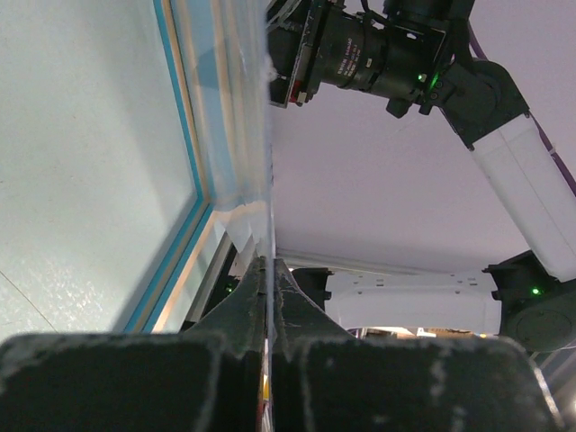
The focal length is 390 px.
The distance between the camera and the point at 46,267 comes out to 21.3 cm.
The image puts the point at 55,404 at a depth of 2.9 cm.
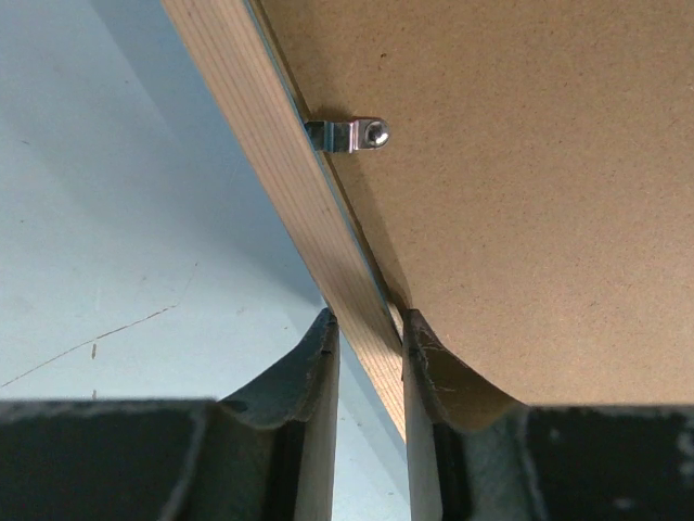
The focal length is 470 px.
The distance between the camera and the point at 607,182 comes out to 14.2 cm.
The image puts the point at 120,28 at a depth of 11.0 cm.
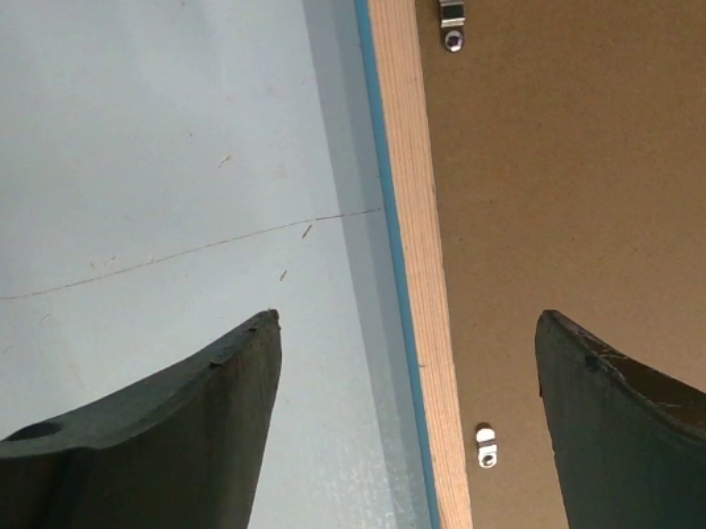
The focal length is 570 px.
The distance between the camera and the point at 200,333 comes out to 21.8 cm.
The image puts the point at 519,363 at a depth of 24.7 cm.
